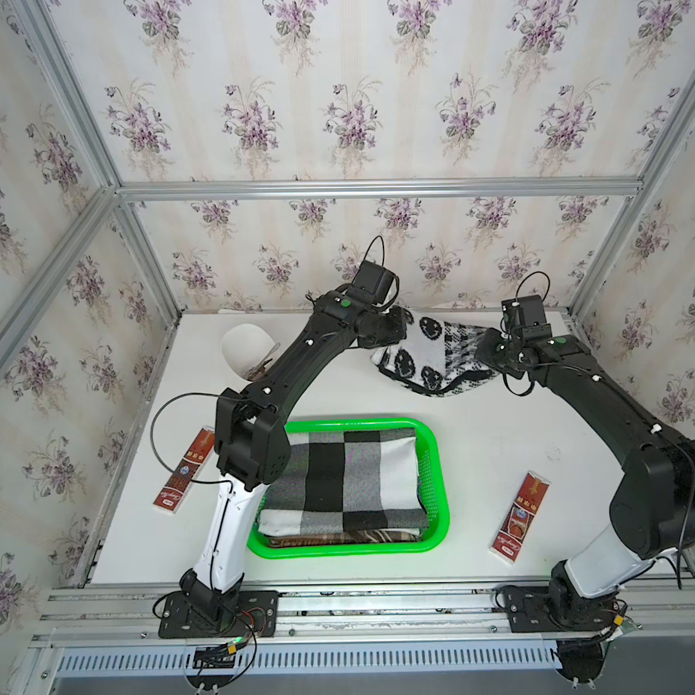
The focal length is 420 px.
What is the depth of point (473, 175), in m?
0.984
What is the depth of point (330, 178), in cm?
97.4
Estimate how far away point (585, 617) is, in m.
0.692
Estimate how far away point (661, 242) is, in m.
0.950
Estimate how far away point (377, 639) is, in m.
0.729
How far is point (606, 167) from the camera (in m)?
0.956
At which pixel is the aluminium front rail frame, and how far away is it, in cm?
(694, 627), 74.4 cm
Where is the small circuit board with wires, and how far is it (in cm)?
(222, 656), 72.7 cm
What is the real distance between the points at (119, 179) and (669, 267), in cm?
123.3
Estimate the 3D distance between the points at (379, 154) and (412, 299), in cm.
43.6
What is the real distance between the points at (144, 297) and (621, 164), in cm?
121.4
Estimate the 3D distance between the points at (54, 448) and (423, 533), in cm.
71.4
